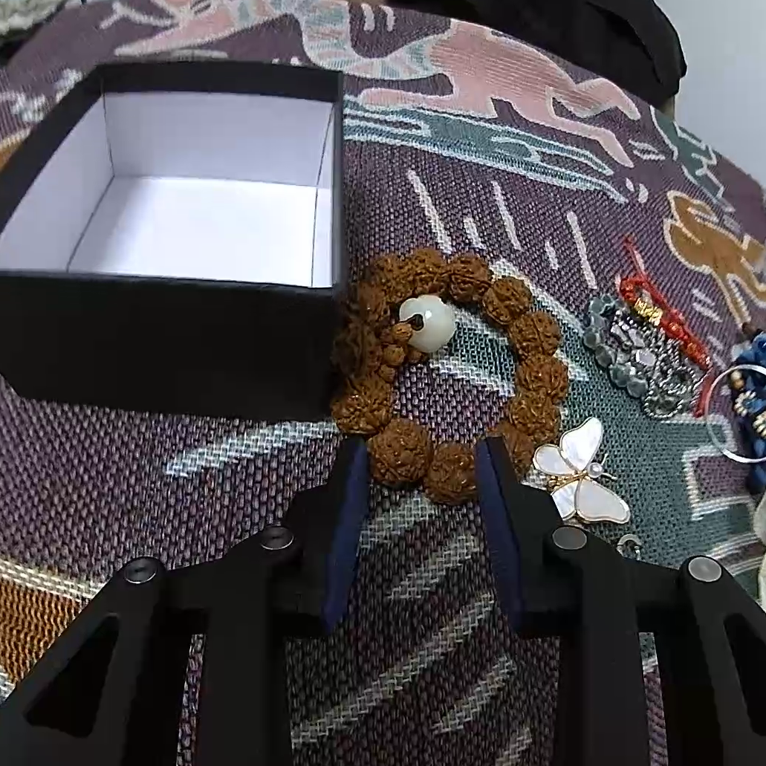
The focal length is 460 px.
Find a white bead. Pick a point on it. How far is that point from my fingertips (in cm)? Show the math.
Where the fingertips would meet: pixel (417, 452), depth ≈ 13.1 cm
White bead: pixel (437, 330), depth ≈ 15.4 cm
Ahead = object depth − fingertip depth = 15.4 − 13.1 = 2.3 cm
Right of the fingertips ≈ 0.6 cm
Down from the fingertips ≈ -3.6 cm
Total distance = √(ahead² + right² + down²) = √(2.3² + 0.6² + (-3.6)²) = 4.3 cm
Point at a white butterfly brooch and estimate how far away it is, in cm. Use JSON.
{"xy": [569, 465], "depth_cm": 14.7}
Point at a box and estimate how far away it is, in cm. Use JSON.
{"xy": [152, 254], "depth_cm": 15.1}
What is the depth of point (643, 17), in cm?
47.1
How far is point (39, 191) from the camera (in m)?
0.107
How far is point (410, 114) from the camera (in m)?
0.269
